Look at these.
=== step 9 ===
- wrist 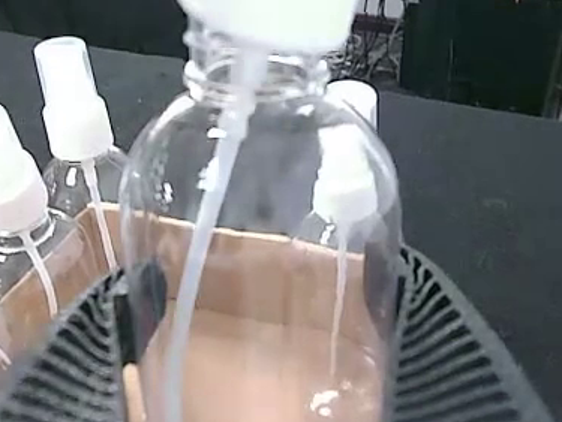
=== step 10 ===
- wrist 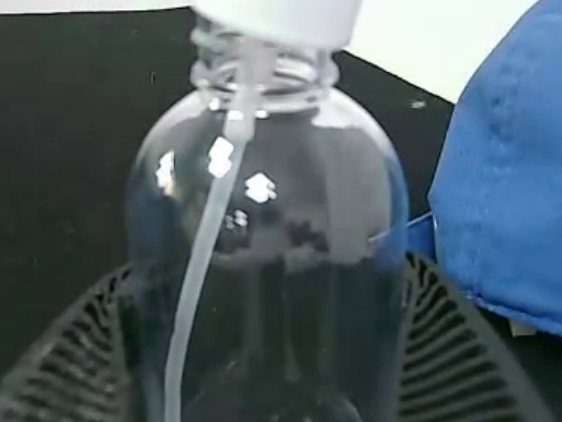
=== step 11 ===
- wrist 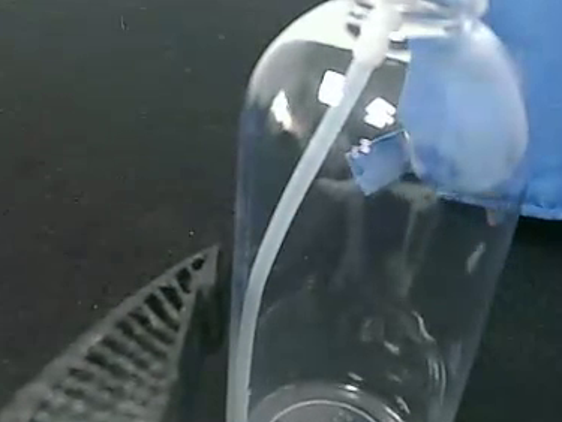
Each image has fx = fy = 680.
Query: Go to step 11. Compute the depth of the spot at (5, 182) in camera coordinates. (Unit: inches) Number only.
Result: 8.2
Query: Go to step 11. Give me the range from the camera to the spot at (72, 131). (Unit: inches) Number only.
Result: 9.2
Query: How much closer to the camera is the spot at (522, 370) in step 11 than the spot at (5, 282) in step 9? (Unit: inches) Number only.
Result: 2.1
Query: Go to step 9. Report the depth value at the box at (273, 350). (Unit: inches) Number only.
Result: 4.4
